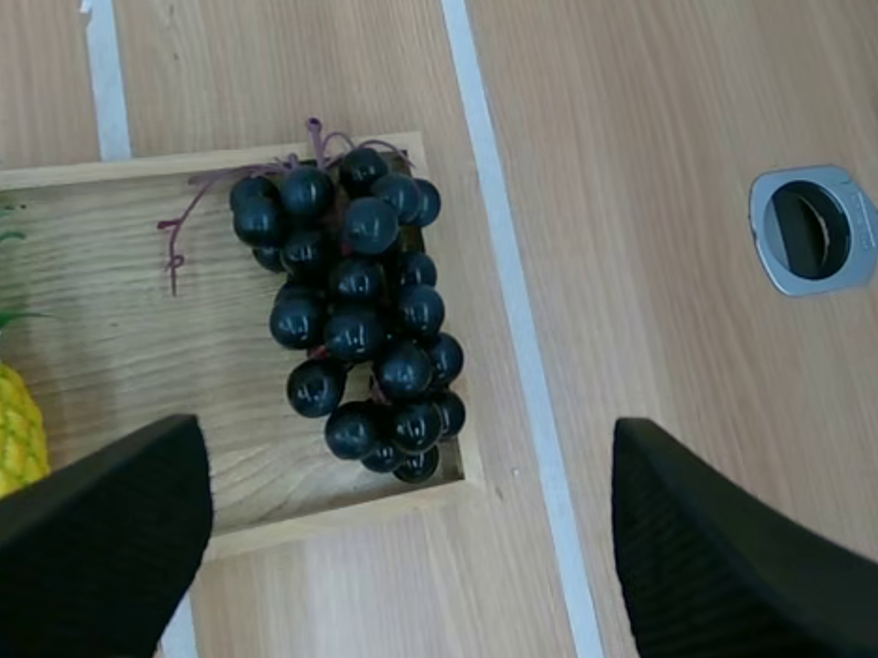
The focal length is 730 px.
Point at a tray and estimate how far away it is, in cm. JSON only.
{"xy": [126, 353], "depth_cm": 29.3}
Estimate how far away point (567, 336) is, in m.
0.35
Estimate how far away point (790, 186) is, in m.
0.40
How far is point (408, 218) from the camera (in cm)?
28.3
